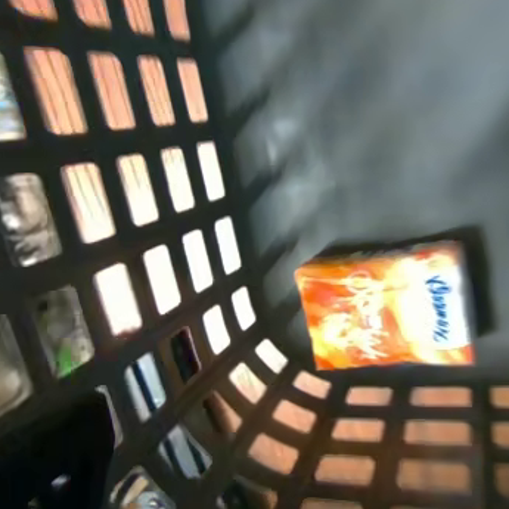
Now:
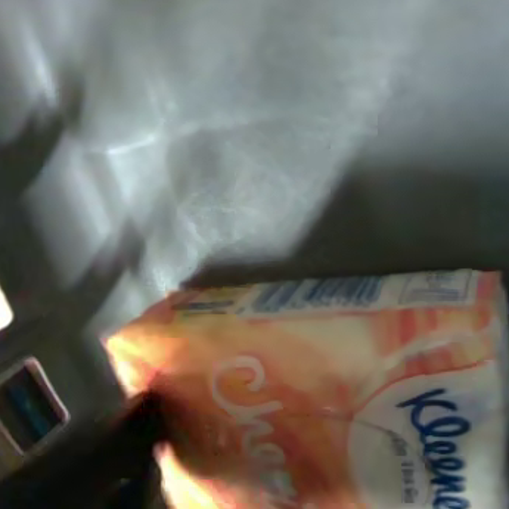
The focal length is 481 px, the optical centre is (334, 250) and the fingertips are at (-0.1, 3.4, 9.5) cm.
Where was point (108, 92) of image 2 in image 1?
[296, 167]
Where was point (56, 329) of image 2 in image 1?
[252, 278]
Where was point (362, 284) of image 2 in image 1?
[402, 248]
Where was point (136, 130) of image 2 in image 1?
[305, 184]
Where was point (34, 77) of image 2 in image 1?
[265, 159]
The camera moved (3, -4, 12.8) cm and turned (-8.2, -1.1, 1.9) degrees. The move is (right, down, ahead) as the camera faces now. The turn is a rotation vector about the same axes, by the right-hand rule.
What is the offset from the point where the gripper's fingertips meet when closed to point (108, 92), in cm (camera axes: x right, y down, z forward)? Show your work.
Match in image 1: (296, 167)
Lens distortion: small
Without the rotation = (296, 167) rotated by (8.2, 1.1, -1.9) degrees = (300, 95)
Disparity in x = 300 - 108 = 192 px
Pixels from centre = 300 - 334 = -34 px
Depth = (focal length × move right - pixels from centre × move ahead) / disparity = (481 × 3 - (-34) × 12.8) / 192 = (1443 - (-435.2)) / 192 = 1878.2 / 192 = 9.8 cm
Right of the camera = (x - centre x) × depth / focal length = (108 - 334) × 9.8 / 481 = -4.6 cm
Down from the camera = (y - centre y) × depth / focal length = (92 - 250) × 9.8 / 481 = -3.2 cm
From the fingertips = (right, down, depth) - fingertips = (-4.6, -3.2, 9.8) - (-0.1, 3.4, 9.5) = (-4.5, -6.6, 0.3) cm
Would closing now pinch that exact spot? no
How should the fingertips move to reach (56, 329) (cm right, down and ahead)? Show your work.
Match in image 1: (252, 278)
Lens distortion: small
Without the rotation = (252, 278) rotated by (8.2, 1.1, -1.9) degrees = (261, 212)
Disparity in x = 261 - 56 = 205 px
Pixels from centre = 261 - 334 = -73 px
Depth = (focal length × move right - pixels from centre × move ahead) / disparity = (481 × 3 - (-73) × 12.8) / 205 = (1443 - (-934.4)) / 205 = 2377.4 / 205 = 11.6 cm
Right of the camera = (x - centre x) × depth / focal length = (56 - 334) × 11.6 / 481 = -6.7 cm
Down from the camera = (y - centre y) × depth / focal length = (329 - 250) × 11.6 / 481 = 1.9 cm
From the fingertips = (right, down, depth) - fingertips = (-6.7, 1.9, 11.6) - (-0.1, 3.4, 9.5) = (-6.6, -1.5, 2.1) cm
Would closing now pinch that exact spot? no
